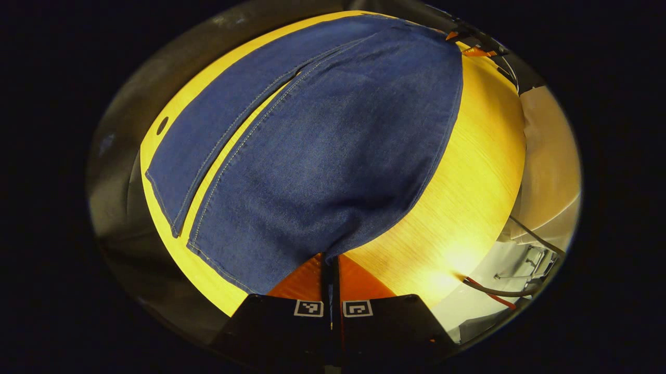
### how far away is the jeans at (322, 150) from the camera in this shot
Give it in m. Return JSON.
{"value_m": 0.138}

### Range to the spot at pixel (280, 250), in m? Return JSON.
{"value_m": 0.137}

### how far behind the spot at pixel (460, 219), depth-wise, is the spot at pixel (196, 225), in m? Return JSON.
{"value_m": 0.027}

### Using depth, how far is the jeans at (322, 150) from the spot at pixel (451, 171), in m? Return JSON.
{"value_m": 0.122}

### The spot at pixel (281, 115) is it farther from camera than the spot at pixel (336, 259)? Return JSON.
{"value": true}

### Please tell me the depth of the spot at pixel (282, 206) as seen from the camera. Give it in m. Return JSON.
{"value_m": 0.139}

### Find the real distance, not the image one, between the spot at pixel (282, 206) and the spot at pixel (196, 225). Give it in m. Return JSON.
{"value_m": 0.130}

